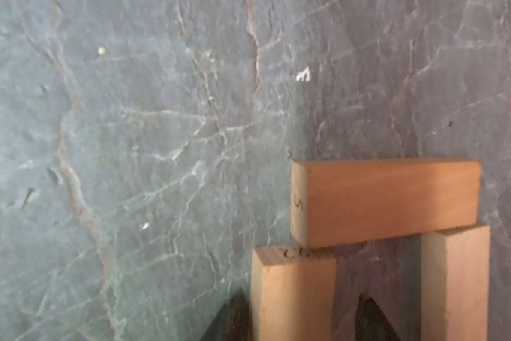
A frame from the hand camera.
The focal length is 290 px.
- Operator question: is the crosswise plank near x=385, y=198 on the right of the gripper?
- yep
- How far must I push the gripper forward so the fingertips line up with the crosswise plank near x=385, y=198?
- 2.2 cm along the approach axis.
